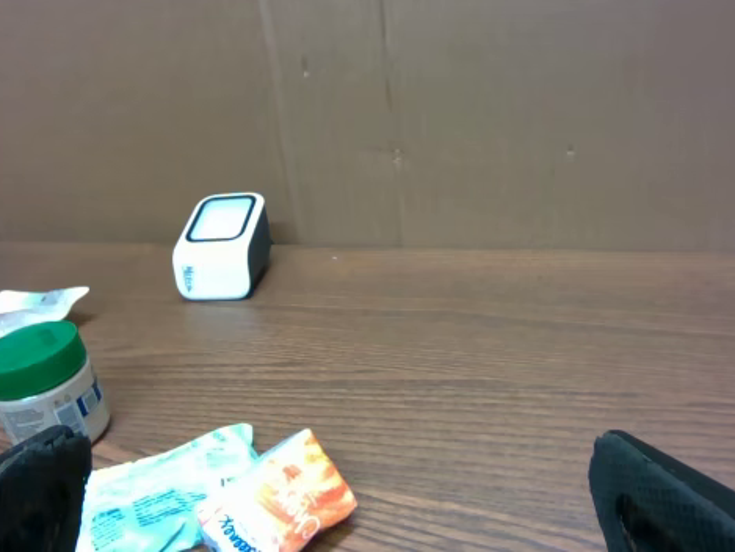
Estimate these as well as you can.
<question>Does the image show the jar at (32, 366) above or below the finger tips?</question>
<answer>above</answer>
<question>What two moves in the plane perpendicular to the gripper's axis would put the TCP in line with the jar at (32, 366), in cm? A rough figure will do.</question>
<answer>21 centimetres to the left / 13 centimetres down</answer>
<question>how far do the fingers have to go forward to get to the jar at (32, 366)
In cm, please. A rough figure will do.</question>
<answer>21 centimetres</answer>
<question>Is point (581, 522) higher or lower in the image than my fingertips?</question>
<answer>lower</answer>
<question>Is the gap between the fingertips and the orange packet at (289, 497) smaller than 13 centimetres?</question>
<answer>no</answer>
